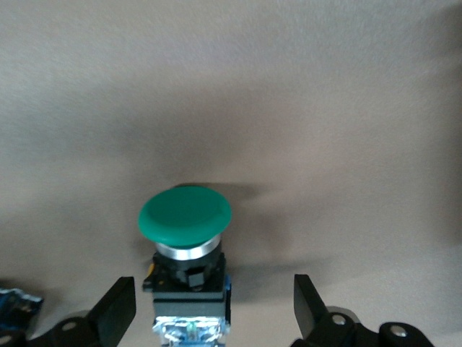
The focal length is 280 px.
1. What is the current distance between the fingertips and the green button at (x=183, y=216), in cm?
6.8 cm
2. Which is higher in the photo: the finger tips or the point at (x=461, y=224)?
the point at (x=461, y=224)
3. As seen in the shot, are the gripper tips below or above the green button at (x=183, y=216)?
below
